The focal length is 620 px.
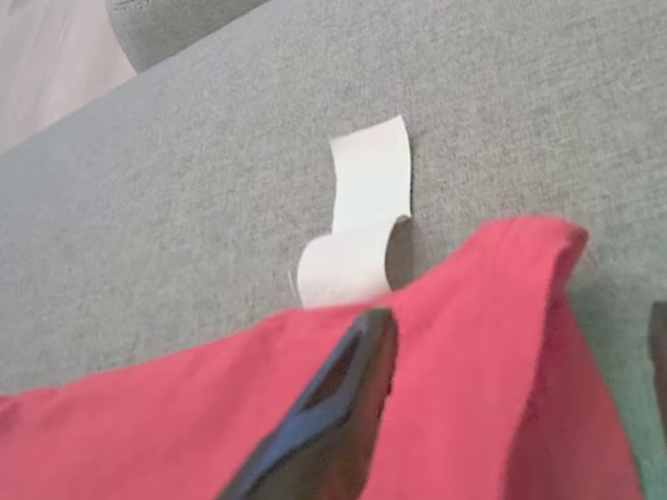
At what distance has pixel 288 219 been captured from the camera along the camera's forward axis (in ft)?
0.650

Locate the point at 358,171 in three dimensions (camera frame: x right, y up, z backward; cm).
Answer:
(0.8, 2.3, -18.9)

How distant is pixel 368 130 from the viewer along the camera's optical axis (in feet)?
0.640

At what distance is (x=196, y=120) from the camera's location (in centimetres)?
26.4

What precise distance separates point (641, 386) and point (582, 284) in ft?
0.088

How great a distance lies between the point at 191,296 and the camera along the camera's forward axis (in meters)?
0.209

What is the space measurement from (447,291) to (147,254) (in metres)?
0.130

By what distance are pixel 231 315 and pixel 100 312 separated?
0.205ft

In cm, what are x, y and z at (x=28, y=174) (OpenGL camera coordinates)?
(-14.0, 3.5, -34.5)

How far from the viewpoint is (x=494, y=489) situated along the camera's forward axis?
112 mm

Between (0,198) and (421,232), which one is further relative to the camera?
(0,198)

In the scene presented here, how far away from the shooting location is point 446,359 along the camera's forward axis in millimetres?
131

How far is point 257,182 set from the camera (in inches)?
8.52

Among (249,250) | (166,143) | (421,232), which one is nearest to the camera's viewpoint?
(421,232)

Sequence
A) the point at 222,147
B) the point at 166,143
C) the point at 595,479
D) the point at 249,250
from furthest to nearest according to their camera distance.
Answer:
the point at 166,143, the point at 222,147, the point at 249,250, the point at 595,479

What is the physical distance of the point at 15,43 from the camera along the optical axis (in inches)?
63.18

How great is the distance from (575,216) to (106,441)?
0.142m

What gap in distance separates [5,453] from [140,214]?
8.7cm

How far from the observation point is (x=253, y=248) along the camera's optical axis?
0.202 meters

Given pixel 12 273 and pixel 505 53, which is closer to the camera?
pixel 505 53

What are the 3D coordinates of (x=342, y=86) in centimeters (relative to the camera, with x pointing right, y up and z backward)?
(0.4, 5.4, -21.5)

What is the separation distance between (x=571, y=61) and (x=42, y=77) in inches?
56.78

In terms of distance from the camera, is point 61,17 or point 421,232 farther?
point 61,17
